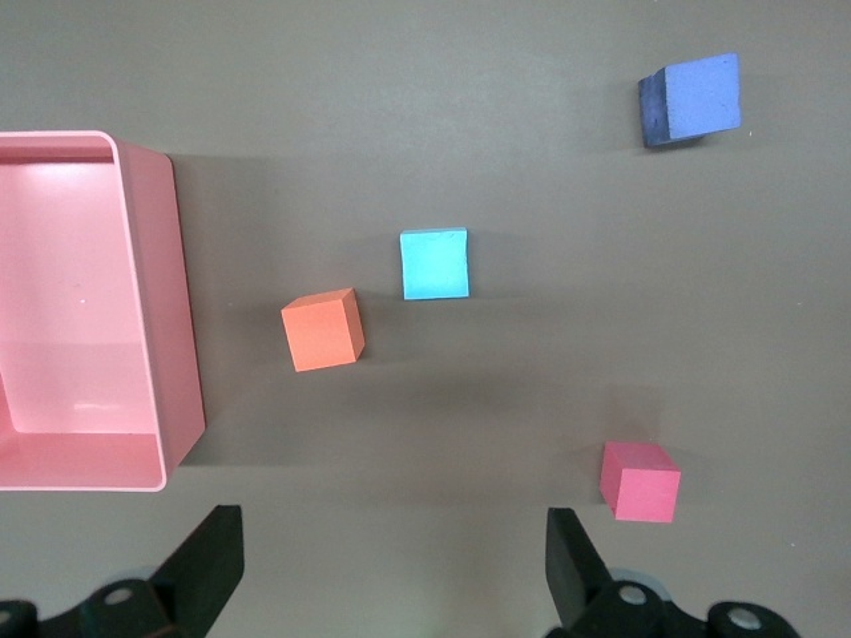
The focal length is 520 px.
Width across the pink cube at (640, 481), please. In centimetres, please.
7.4
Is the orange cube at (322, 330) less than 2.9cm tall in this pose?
no
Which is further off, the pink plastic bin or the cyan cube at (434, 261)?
pink plastic bin
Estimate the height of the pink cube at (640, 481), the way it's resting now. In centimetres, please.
5.7
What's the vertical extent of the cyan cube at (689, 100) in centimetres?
6.0
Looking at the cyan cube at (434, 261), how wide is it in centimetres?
5.9
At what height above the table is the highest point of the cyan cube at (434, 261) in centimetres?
6.4
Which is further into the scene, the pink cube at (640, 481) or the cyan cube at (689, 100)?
pink cube
